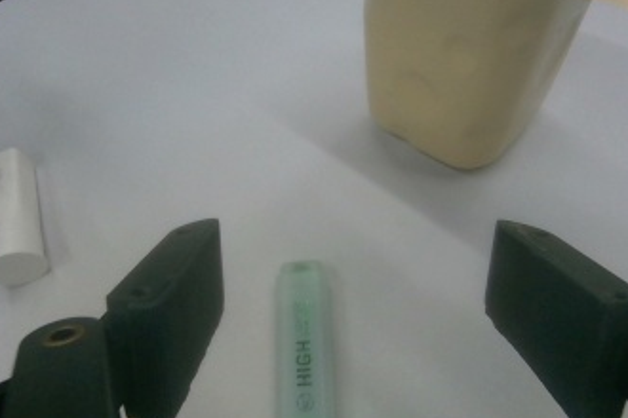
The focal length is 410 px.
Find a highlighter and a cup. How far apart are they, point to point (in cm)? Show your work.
Highlighter: at (301, 360), depth ≈ 17.5 cm
Cup: at (467, 69), depth ≈ 17.1 cm
Gap across the image ≈ 14.1 cm
Depth gap = 17.5 − 17.1 = 0.4 cm
Distance = √(gap across the image² + depth gap²) = √(14.1² + 0.4²) = 14.1 cm
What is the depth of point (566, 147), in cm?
23.5
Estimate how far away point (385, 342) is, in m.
0.19
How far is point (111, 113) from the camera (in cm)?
29.2
